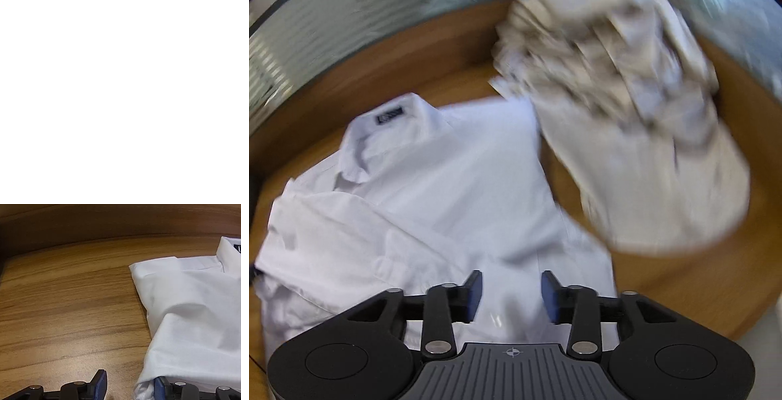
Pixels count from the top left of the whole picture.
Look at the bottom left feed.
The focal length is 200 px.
[INFO] the wooden table at [69, 312] depth estimate: 27.4 cm
[INFO] deeper object, the surface at [235, 205] vs the surface at [39, 307]: The surface at [235, 205]
[INFO] the surface at [14, 299] behind the surface at [175, 283] (depth): 8.4 cm
[INFO] front-most of the surface at [85, 303], the surface at [223, 292]: The surface at [223, 292]
[INFO] camera-to-surface at [76, 322] distance: 26.2 cm
